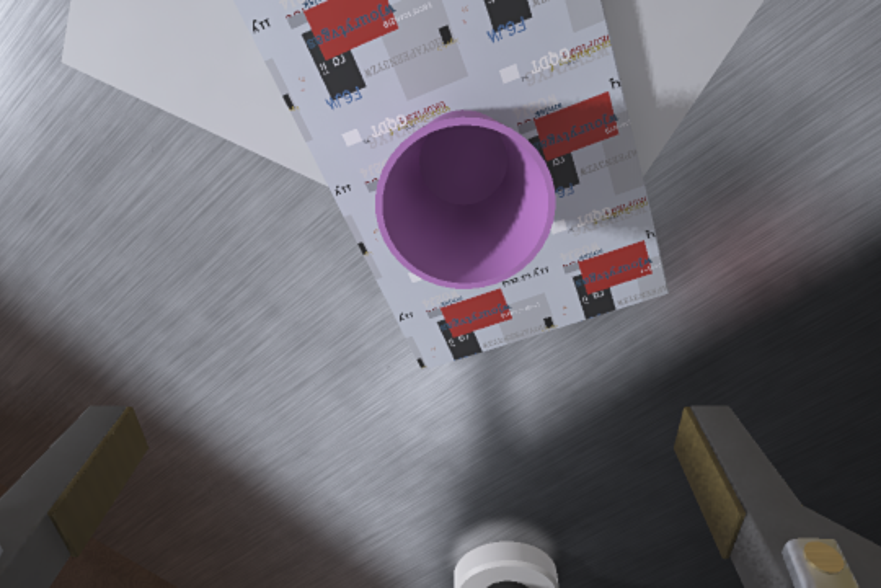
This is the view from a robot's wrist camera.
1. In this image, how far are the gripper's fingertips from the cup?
21.8 centimeters.
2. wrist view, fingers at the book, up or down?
Up.
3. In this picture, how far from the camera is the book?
28.1 centimeters.
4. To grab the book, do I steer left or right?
Right.
